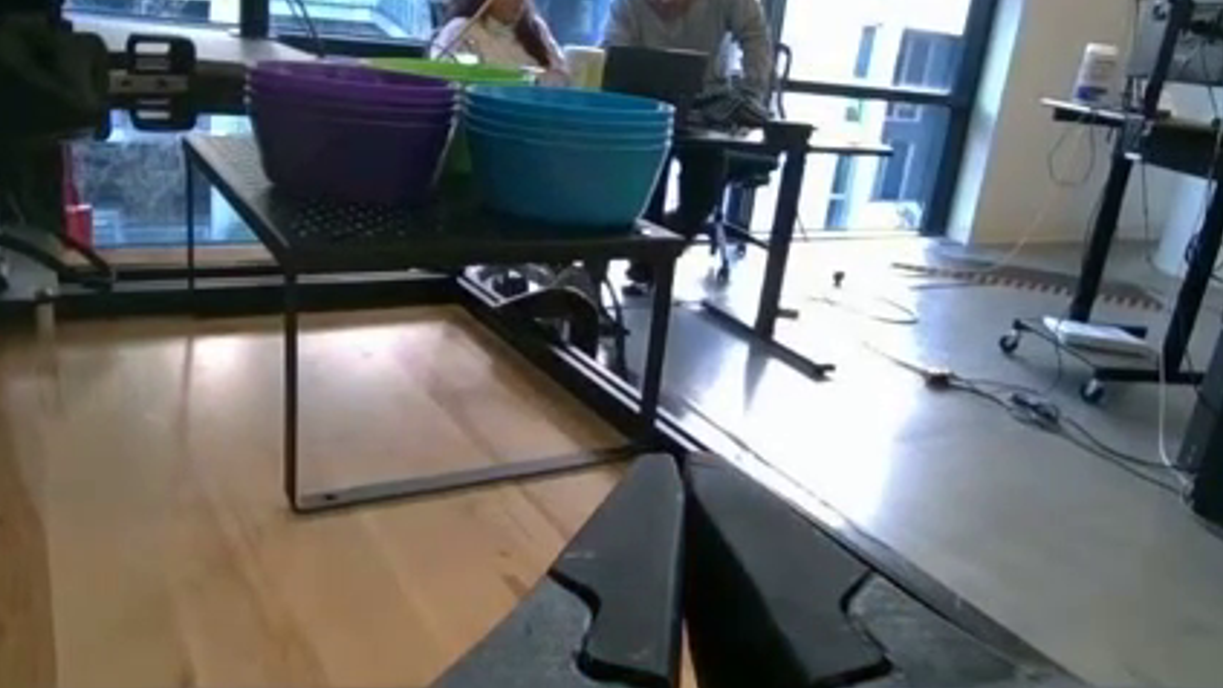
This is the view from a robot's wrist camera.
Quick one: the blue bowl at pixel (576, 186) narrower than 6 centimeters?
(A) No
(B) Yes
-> (B)
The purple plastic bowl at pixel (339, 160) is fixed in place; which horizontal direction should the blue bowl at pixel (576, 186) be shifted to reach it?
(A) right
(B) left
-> (B)
